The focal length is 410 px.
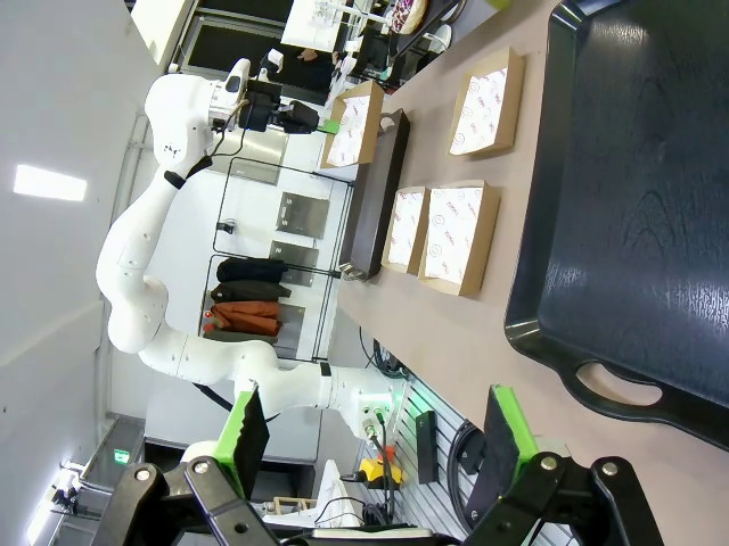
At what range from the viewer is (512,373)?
1.348 feet

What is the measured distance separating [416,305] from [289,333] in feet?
12.41

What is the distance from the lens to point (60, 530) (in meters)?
2.04

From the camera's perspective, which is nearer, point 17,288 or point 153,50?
point 17,288

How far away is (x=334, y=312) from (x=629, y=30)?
13.787 ft

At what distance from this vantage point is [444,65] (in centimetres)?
71.3

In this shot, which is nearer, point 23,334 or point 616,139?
point 616,139

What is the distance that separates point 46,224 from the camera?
2.10 metres

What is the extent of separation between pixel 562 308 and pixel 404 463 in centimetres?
66.7

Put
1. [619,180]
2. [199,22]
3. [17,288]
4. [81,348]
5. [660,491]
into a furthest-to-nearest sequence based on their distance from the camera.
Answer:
[199,22], [81,348], [17,288], [619,180], [660,491]

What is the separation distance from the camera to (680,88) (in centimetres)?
23.4

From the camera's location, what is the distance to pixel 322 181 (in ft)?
13.90

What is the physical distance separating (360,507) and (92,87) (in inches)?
118.22

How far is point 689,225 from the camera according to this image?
0.23m

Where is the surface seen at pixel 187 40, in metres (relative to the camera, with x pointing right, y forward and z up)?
(-1.936, 3.646, 2.628)

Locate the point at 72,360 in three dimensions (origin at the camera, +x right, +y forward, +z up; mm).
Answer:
(-2458, 2801, -655)

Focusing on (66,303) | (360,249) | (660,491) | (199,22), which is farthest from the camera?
(199,22)

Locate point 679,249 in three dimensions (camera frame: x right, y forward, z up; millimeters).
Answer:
(227, 236, 23)

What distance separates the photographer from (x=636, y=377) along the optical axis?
0.26 meters

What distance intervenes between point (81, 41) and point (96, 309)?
94.08 inches

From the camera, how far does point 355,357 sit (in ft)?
11.49

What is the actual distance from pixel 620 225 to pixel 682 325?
104mm

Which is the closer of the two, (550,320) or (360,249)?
(550,320)
